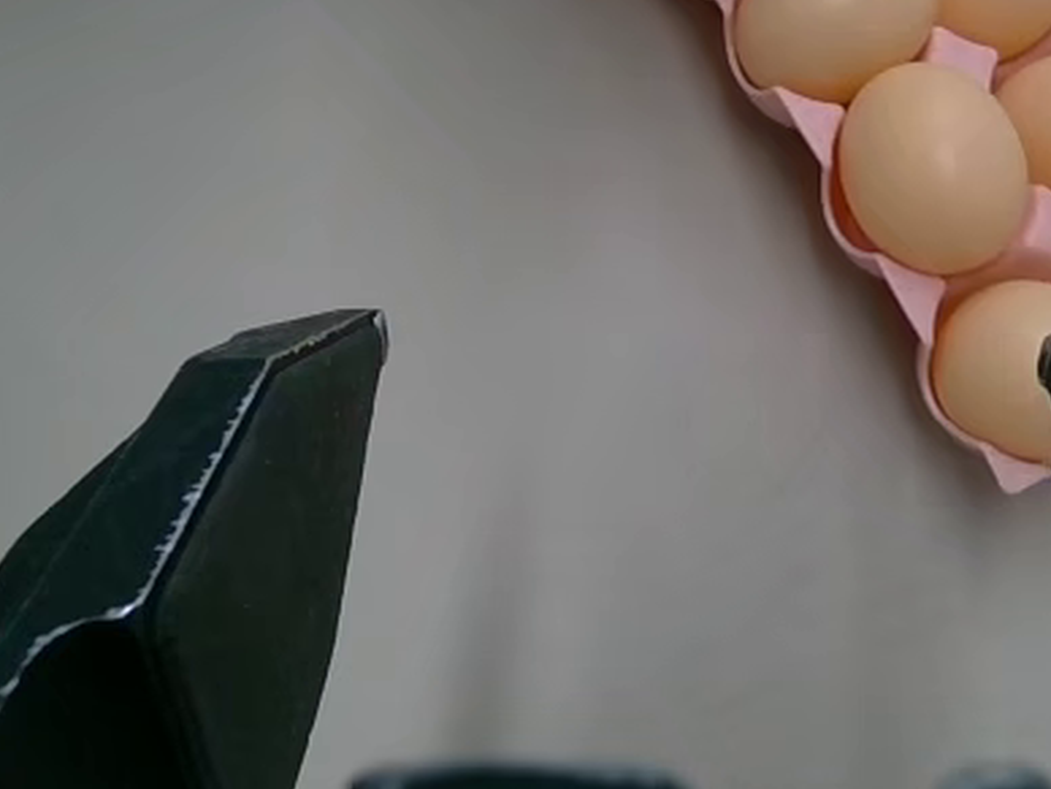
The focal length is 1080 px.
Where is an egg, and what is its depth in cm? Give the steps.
Location: (930, 153)
Endpoints: (883, 72), (979, 263)
Apparent size = √((979 - 883)² + (263 - 72)²) = 214 px
Physical size ≈ 4.8 cm
Depth = focal length × physical size / apparent size = 1080 × 4.8 / 214 = 24.2 cm
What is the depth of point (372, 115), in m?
0.260
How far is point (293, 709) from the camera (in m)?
0.076
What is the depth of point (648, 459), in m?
0.236
